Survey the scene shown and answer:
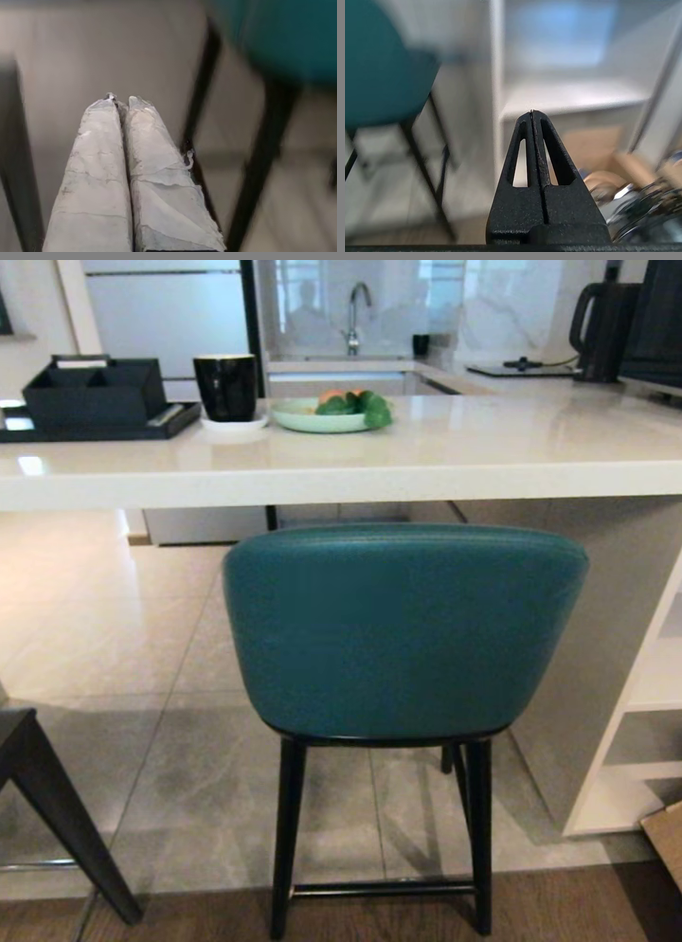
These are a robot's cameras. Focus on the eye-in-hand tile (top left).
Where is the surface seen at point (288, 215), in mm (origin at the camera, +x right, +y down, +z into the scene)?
(282, 217, 1135)

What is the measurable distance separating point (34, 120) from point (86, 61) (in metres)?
0.430

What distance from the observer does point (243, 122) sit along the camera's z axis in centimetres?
144.7

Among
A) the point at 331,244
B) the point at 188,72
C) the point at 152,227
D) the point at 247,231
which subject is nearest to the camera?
the point at 152,227

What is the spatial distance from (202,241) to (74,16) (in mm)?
2117

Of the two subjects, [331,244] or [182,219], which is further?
[331,244]

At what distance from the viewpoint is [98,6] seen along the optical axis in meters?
2.195

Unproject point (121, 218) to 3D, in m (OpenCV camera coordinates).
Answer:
(-0.009, 0.018, 0.086)

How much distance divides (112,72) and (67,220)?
1.604 meters

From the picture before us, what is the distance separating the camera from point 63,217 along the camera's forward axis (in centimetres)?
8.6

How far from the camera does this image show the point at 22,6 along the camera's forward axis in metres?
2.173

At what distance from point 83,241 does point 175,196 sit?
0.023 meters

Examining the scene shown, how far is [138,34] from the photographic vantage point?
194.0 centimetres

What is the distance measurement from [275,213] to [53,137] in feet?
2.160

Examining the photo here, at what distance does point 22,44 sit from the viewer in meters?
1.825

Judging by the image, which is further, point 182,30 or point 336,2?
point 182,30

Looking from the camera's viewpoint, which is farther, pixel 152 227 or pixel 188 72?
pixel 188 72

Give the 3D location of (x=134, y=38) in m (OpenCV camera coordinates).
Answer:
(-0.155, -0.381, 1.913)

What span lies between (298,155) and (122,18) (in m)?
1.110

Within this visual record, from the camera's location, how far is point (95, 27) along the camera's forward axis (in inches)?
78.52

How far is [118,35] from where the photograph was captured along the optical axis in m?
1.934

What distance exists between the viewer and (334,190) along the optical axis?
3.980 ft

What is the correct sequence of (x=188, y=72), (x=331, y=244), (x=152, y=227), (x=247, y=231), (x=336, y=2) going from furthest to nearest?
(x=188, y=72)
(x=331, y=244)
(x=247, y=231)
(x=336, y=2)
(x=152, y=227)
